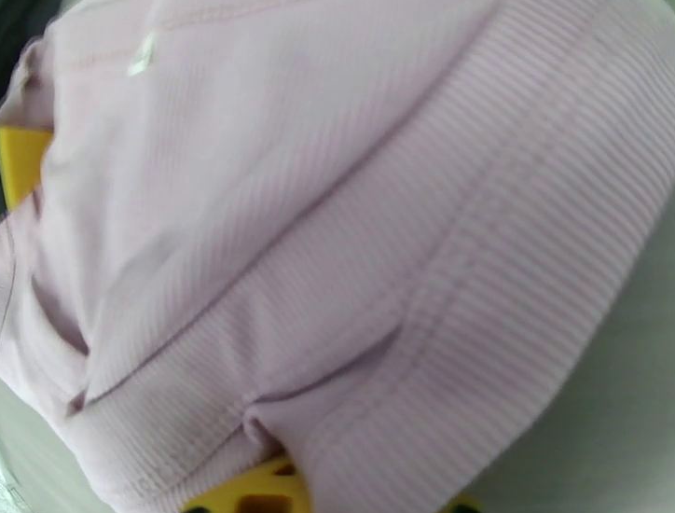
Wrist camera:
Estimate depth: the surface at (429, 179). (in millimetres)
About 63 millimeters.

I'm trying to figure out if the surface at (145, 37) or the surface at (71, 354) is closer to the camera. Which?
The surface at (145, 37).

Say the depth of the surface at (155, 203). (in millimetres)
About 100 millimeters.

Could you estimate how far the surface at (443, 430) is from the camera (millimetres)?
About 57 millimeters.

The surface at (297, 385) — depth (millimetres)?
About 73 millimeters.

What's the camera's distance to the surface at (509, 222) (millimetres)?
About 56 millimeters.

